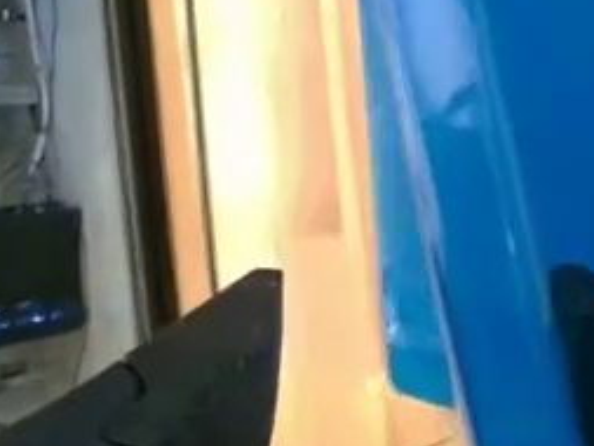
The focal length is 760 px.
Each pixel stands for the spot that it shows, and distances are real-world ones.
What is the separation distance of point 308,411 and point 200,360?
10.49 inches

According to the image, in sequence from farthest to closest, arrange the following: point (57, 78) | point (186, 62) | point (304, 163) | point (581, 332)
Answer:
point (57, 78) > point (186, 62) > point (304, 163) > point (581, 332)

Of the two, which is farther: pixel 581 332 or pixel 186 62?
pixel 186 62

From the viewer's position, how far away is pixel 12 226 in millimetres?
2626

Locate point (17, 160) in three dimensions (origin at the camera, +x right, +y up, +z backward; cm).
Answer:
(-109.5, 24.8, -302.9)

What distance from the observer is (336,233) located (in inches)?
12.11

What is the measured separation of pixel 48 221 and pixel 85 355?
1.630 feet

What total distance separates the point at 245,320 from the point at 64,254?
275.8cm

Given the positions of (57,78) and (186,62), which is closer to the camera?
(186,62)

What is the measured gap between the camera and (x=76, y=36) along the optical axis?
2559 millimetres

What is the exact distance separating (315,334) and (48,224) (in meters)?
2.515

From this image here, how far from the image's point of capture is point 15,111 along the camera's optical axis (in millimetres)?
3046

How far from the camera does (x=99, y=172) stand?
2529 mm

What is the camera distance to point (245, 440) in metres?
0.083

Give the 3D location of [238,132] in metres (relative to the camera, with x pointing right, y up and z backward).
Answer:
(-0.027, 0.042, -0.355)

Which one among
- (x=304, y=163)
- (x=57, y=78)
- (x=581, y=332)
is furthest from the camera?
(x=57, y=78)

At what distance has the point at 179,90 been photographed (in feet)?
1.292

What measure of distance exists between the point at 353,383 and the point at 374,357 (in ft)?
0.060

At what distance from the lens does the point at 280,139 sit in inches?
13.02

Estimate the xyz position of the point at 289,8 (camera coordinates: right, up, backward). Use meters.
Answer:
(-0.003, 0.090, -0.314)

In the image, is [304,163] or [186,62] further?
[186,62]

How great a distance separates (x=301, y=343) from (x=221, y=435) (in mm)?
262

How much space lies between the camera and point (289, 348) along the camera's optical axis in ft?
1.121
